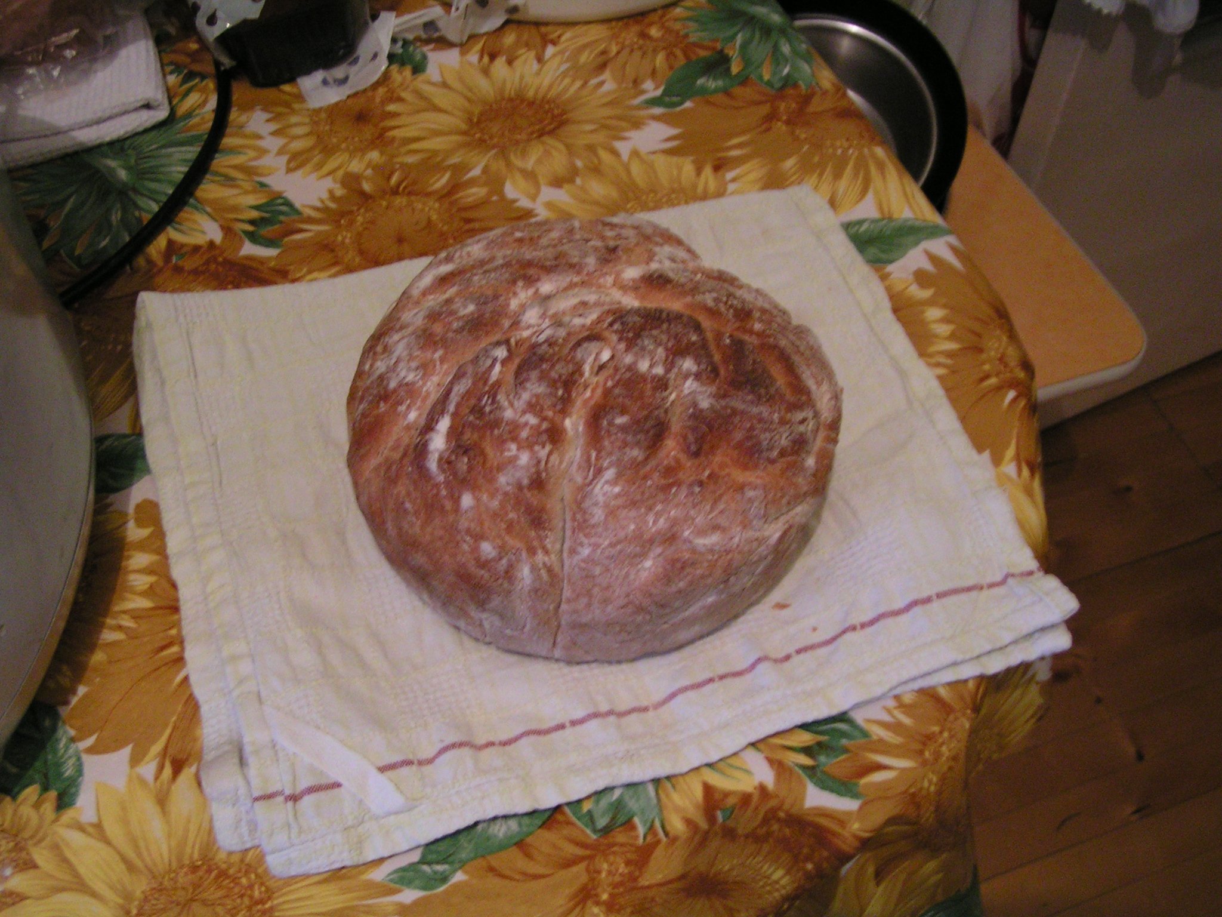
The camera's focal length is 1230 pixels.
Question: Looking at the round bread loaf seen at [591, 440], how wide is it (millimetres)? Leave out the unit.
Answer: 232

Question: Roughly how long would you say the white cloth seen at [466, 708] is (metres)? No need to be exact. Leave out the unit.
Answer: 0.43

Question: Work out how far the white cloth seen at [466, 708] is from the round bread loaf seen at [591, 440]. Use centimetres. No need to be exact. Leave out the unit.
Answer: 15

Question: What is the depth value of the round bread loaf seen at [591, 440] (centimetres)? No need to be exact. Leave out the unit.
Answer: 58

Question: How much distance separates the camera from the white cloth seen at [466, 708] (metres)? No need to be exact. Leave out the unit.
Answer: 0.61

